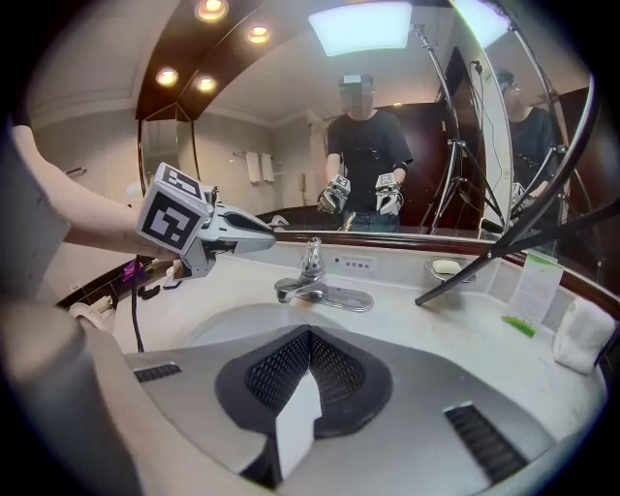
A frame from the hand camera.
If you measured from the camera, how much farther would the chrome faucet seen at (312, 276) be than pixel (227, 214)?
Roughly 102mm.
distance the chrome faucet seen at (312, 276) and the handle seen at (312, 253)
Roughly 51mm.
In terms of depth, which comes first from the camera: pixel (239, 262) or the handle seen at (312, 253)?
The handle seen at (312, 253).
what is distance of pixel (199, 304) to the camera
Roughly 365mm.
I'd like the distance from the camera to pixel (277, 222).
Roughly 1749mm.
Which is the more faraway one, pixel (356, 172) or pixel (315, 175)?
Pixel (315, 175).
